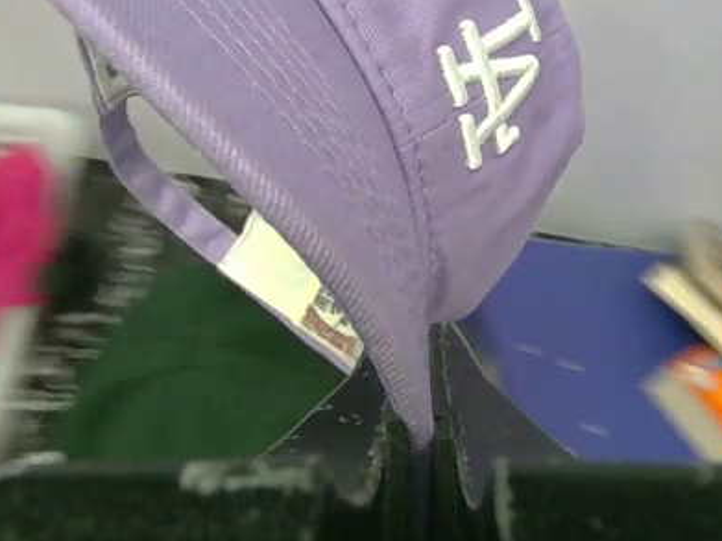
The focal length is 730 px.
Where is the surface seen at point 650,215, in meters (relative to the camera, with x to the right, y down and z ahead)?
(0.279, -0.053, 0.671)

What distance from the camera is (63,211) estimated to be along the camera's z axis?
0.615m

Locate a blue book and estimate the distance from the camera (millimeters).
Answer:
[569,342], 556 millimeters

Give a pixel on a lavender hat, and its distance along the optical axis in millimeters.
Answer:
(296, 12), 108 millimeters

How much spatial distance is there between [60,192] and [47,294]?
9.4 cm

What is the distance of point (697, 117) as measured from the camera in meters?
0.573

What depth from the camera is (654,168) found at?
0.625 metres

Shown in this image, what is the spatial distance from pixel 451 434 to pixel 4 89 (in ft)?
2.566

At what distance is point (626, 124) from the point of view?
0.596m

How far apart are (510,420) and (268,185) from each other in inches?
1.63

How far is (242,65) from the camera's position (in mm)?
92

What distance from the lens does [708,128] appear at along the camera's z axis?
1.895ft

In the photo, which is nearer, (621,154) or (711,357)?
(711,357)

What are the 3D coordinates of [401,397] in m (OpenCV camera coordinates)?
(0.006, 0.017, 0.097)

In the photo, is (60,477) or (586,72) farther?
(586,72)

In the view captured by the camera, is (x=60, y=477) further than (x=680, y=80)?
No

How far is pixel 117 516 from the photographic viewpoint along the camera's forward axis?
0.111ft

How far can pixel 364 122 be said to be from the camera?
0.113 meters

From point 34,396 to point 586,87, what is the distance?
0.484 meters
